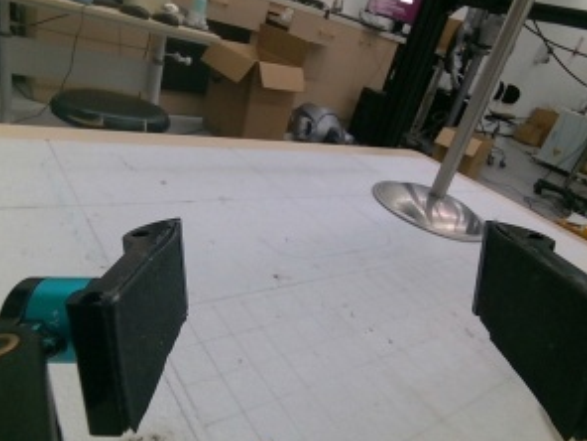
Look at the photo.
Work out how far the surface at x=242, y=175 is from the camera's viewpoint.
Depth: 45.7 cm.

